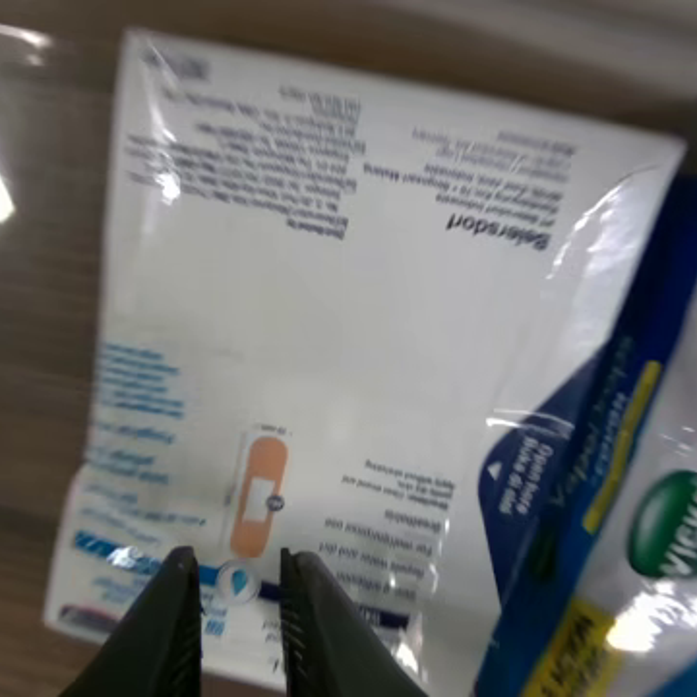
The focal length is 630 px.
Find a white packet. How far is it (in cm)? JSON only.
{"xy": [380, 231], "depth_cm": 9.6}
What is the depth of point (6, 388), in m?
0.152
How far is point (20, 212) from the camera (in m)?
0.140
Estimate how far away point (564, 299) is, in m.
0.096
